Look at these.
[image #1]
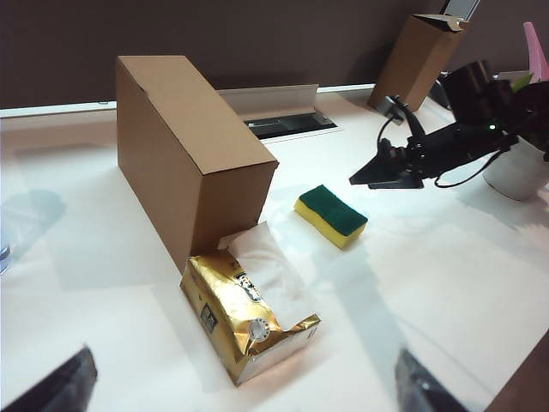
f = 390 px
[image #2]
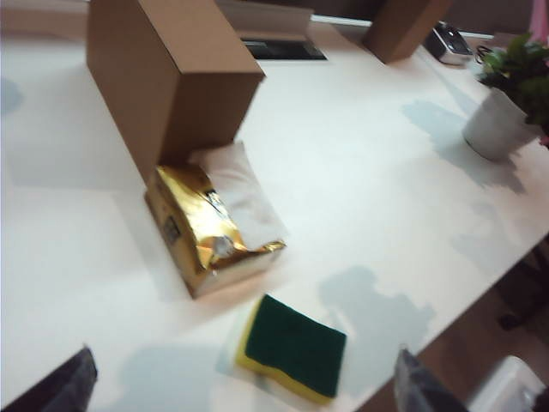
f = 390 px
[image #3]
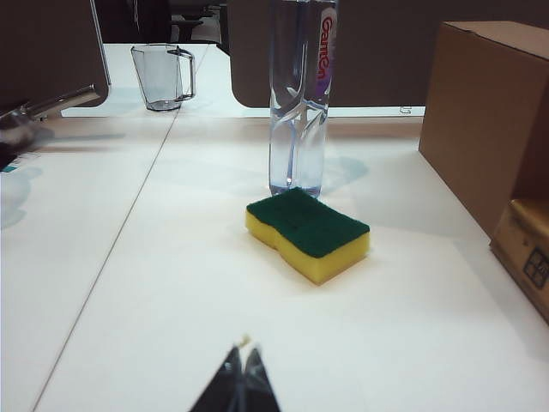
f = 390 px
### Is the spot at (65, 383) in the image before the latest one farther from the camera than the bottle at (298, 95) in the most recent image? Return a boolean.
false

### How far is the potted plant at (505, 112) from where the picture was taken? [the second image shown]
81.4 cm

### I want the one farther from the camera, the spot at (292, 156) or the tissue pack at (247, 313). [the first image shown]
the spot at (292, 156)

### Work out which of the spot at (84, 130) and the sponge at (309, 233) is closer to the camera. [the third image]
the sponge at (309, 233)

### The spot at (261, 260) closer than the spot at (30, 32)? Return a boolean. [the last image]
true

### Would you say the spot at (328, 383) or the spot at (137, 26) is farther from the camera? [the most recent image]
the spot at (137, 26)

